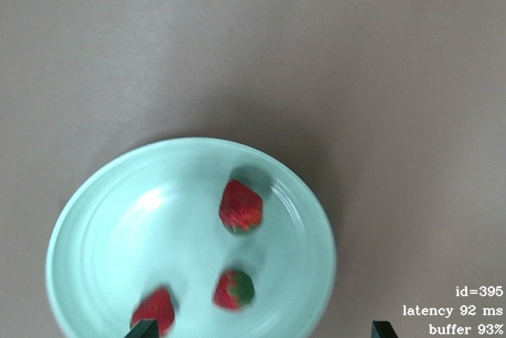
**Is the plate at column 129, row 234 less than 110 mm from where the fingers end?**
nope

